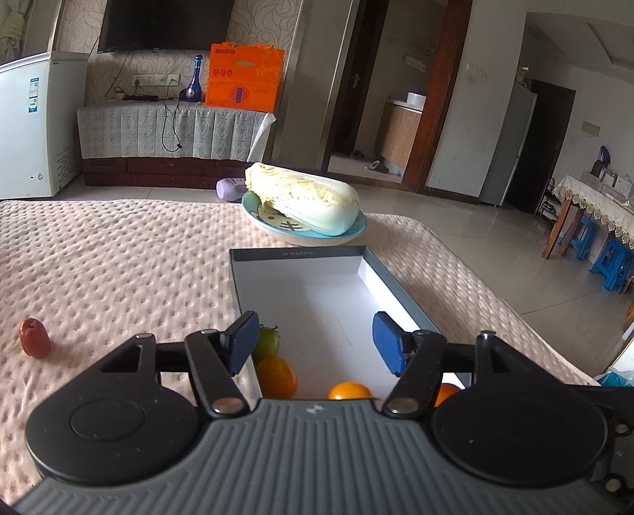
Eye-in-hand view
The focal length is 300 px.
The napa cabbage — how wide is it in reality, in millimeters? Leave out the unit. 76
Please tell me the depth of the napa cabbage as seen from the camera. Give it in millimeters. Leave out the unit. 435
